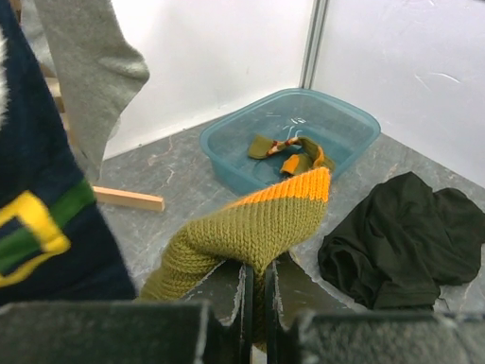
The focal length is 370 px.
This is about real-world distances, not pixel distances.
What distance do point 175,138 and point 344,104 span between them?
1.254 feet

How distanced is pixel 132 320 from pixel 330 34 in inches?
40.32

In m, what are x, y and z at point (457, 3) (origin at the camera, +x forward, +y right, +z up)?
(0.697, 0.419, 0.348)

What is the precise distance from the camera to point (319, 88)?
104.2 centimetres

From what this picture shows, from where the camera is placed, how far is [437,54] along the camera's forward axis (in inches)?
29.94

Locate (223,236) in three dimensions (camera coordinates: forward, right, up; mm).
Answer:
(102, -5, -15)

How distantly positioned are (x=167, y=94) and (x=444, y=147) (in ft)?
2.050

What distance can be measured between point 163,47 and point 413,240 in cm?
56.7

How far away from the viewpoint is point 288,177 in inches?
27.55

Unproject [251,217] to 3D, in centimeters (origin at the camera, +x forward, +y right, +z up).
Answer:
(10.6, 0.3, -1.0)

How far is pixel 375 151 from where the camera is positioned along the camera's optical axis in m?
0.823

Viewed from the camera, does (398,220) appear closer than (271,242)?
No

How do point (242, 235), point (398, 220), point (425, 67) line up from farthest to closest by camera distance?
point (425, 67), point (398, 220), point (242, 235)

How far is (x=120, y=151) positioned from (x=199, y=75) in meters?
0.233

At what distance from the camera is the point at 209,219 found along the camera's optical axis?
109 mm

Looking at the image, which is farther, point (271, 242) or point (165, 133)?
point (165, 133)

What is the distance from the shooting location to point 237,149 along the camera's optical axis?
0.771 meters

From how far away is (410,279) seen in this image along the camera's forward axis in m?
0.498

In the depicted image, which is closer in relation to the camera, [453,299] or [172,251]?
[172,251]

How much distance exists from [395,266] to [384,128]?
0.501 meters

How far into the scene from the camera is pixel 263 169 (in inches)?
29.09

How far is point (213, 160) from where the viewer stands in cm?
64.3

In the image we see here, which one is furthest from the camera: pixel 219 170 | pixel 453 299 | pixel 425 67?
pixel 425 67
